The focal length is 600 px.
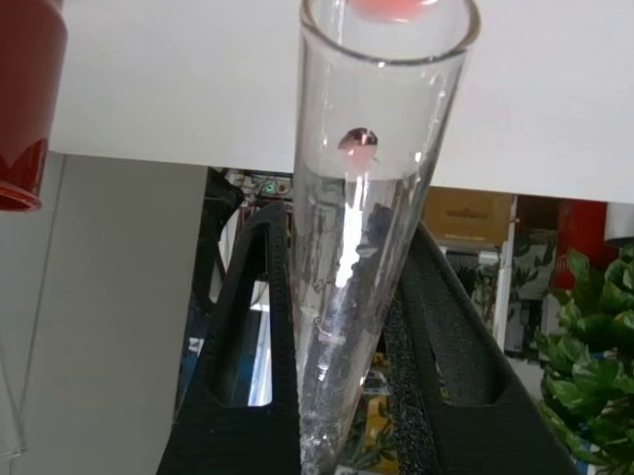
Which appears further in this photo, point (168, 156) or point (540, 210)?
point (540, 210)

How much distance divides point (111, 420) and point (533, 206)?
3.185 m

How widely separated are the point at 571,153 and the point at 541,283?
344.0 centimetres

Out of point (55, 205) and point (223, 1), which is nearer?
point (223, 1)

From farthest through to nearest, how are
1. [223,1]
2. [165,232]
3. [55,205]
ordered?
[165,232] → [55,205] → [223,1]

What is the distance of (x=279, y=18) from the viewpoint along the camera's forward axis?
237 millimetres

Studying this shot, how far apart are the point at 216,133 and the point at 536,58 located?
0.232 metres

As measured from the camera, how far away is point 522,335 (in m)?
3.556

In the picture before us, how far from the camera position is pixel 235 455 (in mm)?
74

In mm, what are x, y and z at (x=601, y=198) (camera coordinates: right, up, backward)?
(202, 28, -434)

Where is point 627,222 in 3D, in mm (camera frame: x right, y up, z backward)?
(1223, 59, -2413)

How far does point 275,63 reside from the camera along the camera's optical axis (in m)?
0.281

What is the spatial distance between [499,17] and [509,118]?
0.333ft

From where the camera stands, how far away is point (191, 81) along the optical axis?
317 mm

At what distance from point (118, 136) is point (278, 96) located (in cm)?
19.1

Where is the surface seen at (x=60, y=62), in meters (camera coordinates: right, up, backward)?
(-0.091, 0.062, -0.206)

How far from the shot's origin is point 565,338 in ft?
7.733

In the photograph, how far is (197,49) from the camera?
0.904 ft

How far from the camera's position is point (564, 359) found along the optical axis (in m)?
2.348

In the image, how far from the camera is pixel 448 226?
251.3cm

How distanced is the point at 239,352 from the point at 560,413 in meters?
2.488

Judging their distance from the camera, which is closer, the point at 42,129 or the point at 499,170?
the point at 42,129

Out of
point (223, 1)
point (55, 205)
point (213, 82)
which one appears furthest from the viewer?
point (55, 205)
